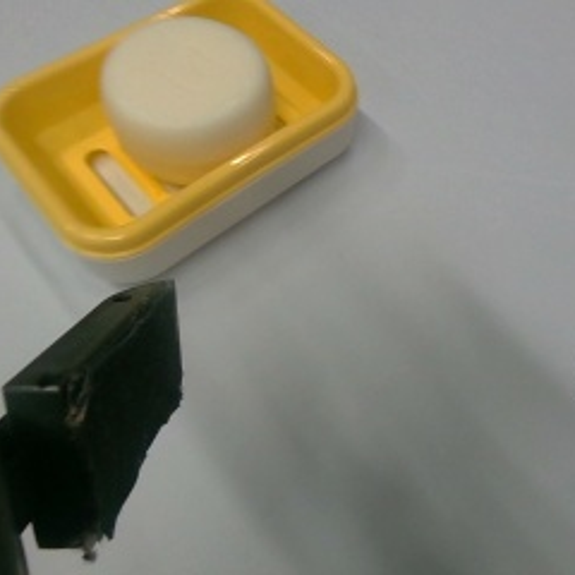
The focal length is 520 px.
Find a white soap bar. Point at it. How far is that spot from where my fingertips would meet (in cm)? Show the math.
Where the fingertips would meet: at (371, 317), depth ≈ 11.2 cm
White soap bar: at (188, 92), depth ≈ 18.9 cm
Forward = object depth - fingertip depth = 18.9 - 11.2 = 7.7 cm
Right of the fingertips ≈ -6.0 cm
Down from the fingertips ≈ -7.7 cm
Distance = √(forward² + right² + down²) = √(7.7² + (-6.0)² + (-7.7)²) = 12.4 cm
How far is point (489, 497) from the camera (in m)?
0.177
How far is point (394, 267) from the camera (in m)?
0.216
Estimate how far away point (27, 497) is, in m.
0.064
